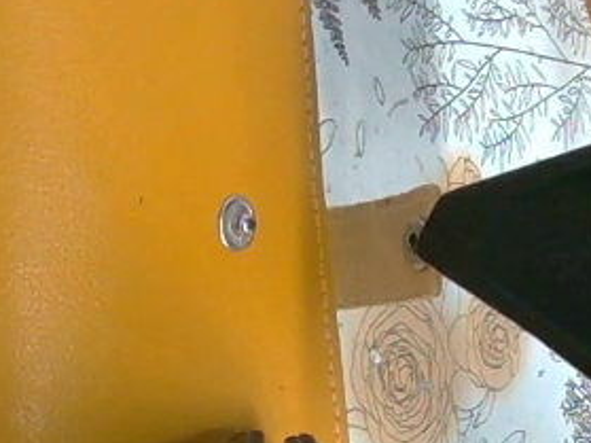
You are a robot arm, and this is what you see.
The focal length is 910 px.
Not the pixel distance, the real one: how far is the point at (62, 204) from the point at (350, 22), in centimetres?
About 11.2 centimetres.
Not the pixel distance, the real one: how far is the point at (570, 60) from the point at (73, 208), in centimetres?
About 21.8 centimetres.
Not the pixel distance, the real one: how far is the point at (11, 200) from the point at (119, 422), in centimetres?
About 3.4 centimetres.
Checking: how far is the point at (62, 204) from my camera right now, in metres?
About 0.124 metres.
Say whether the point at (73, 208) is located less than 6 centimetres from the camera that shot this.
No.
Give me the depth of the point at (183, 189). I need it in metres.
About 0.138 metres.
